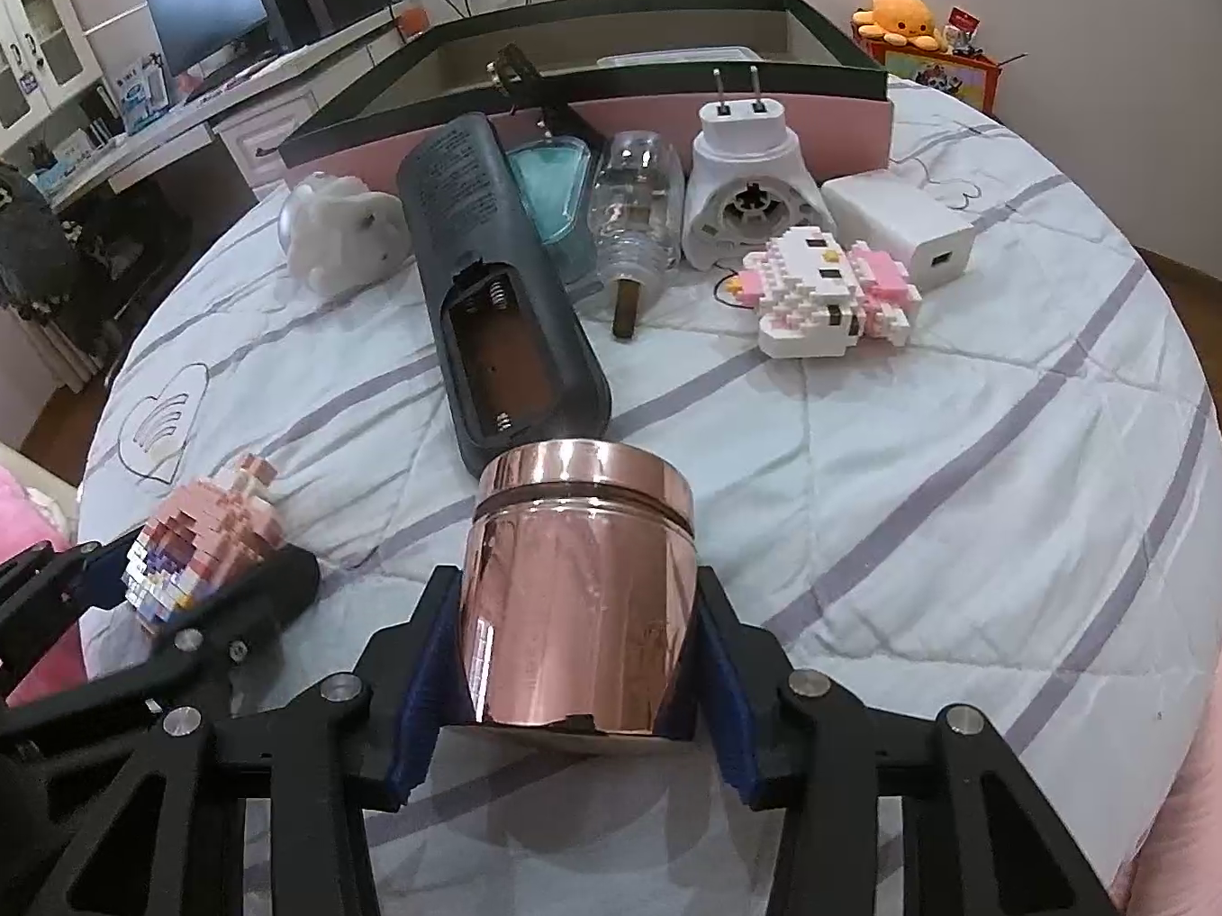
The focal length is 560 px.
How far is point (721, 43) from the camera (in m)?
0.329
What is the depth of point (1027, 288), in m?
0.151
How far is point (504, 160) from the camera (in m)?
0.177
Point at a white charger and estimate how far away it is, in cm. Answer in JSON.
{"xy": [877, 210], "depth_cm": 16.1}
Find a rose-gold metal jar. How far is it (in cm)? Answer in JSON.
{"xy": [577, 596], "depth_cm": 9.2}
